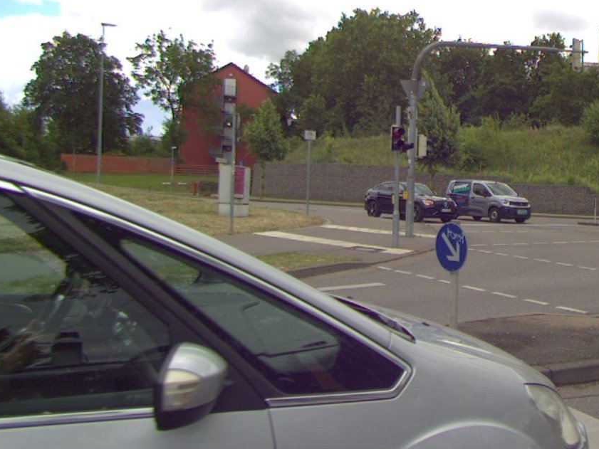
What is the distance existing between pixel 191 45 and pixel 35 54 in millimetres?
18841

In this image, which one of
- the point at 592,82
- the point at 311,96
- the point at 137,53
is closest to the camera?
the point at 592,82

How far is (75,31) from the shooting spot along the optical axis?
8208cm

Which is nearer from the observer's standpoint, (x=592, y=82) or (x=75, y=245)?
(x=75, y=245)

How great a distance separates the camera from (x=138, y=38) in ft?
264

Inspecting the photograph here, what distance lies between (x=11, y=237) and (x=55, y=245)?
9 centimetres

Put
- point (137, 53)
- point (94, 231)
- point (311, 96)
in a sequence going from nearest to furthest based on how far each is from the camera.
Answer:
point (94, 231) → point (311, 96) → point (137, 53)

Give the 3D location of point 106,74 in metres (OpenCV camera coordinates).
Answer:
(-21.04, -16.28, 83.51)

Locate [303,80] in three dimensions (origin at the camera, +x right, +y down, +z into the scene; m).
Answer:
(0.68, -15.67, 79.96)

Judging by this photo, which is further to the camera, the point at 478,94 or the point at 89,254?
the point at 478,94

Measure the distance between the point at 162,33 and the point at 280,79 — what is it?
13882 millimetres

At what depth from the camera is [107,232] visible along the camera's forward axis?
1.69 m

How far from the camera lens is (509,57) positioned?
243ft

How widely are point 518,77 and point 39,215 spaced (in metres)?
75.8

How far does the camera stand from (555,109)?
61349mm

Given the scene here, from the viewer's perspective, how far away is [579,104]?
5912 centimetres

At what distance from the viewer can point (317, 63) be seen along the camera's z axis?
73885 millimetres

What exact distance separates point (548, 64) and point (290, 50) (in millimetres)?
29473

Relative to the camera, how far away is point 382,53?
68.9 metres

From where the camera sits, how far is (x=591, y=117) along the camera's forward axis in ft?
156

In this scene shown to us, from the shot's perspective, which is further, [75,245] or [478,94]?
[478,94]

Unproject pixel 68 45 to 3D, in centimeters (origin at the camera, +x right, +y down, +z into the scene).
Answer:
(-2467, -1902, 8243)

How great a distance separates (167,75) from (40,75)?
12.4m
